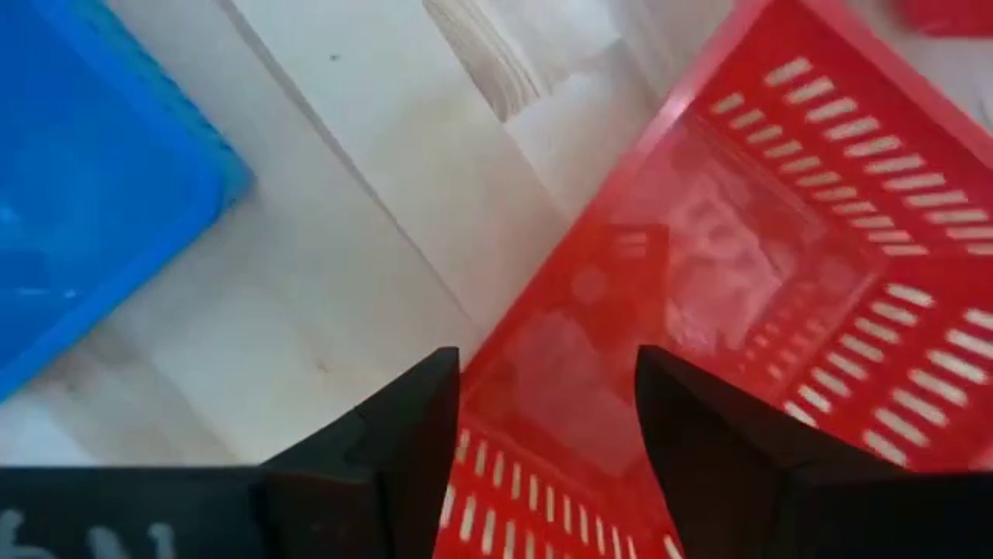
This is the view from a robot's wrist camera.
Query: Which vertical edge of the picture, right or left, is furthest from the red basket at column 773, row 249? Return JSON.
Result: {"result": "left"}
Query: Turned upside down by a half turn, would the image show the red basket at column 773, row 249 in its left half? Return JSON.
Result: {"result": "yes"}
